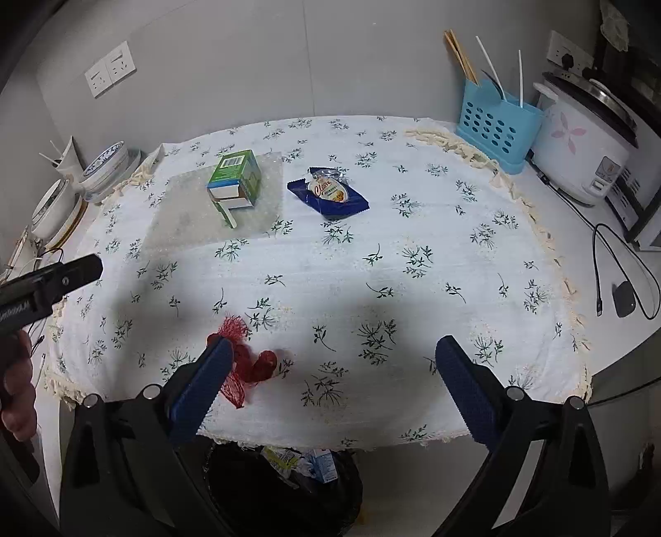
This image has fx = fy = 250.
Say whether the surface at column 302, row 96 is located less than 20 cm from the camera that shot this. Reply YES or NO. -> NO
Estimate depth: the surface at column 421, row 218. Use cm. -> I'd say 30.7 cm.
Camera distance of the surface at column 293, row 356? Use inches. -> I'd say 8.8 in.
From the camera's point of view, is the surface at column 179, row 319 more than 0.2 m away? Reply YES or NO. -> YES
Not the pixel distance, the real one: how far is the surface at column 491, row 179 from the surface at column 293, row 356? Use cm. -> approx 39.6 cm
